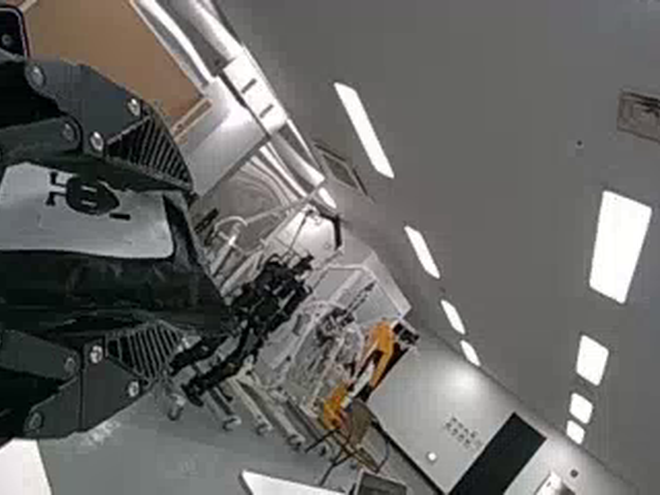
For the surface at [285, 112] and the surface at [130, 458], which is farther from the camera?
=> The surface at [285, 112]
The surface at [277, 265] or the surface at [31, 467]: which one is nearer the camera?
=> The surface at [31, 467]
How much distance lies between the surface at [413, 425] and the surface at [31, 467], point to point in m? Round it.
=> 7.9 m
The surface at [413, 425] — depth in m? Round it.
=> 7.7 m
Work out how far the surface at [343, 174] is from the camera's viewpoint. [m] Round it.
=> 5.8 m
